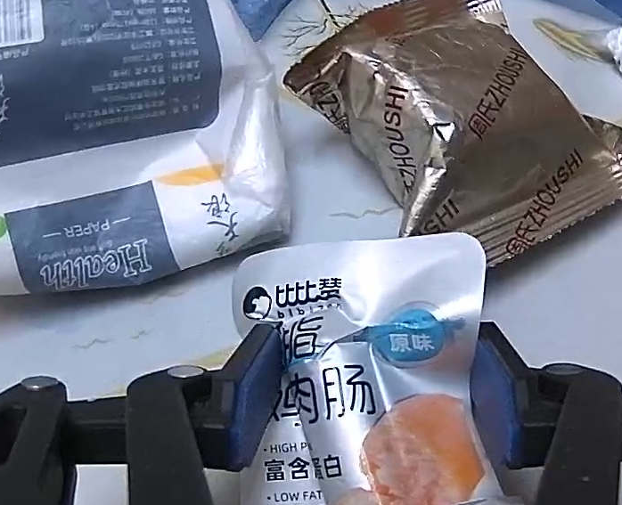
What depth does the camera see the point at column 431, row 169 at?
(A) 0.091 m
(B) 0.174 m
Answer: B
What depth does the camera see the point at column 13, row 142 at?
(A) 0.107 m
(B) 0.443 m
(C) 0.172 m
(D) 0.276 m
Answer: C
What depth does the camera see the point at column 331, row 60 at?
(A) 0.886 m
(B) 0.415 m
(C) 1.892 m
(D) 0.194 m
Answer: D
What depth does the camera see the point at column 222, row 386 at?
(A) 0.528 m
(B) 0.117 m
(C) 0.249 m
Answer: B
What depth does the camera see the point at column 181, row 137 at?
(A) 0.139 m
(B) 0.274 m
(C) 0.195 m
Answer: C
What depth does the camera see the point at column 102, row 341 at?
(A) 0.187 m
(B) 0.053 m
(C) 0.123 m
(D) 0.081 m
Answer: A
